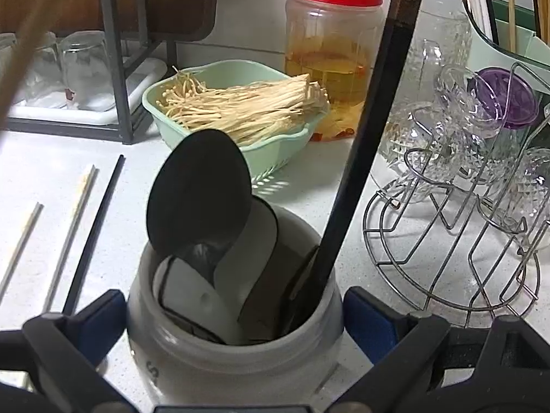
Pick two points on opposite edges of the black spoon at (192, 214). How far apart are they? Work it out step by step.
Real size ≈ 3.7 cm
Edge pixels: (171, 255), (232, 140)
Size in the image = √((232 - 171)² + (255 - 140)²) = 130 px
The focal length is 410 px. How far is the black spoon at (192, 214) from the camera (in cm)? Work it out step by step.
Distance = focal length × real size / size in the image = 410 × 3.7 / 130 = 11.7 cm
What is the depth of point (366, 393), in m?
0.061
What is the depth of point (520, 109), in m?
0.245
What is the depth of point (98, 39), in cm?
41.4
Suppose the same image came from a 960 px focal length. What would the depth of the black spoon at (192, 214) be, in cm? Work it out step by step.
Distance = focal length × real size / size in the image = 960 × 3.7 / 130 = 27.3 cm
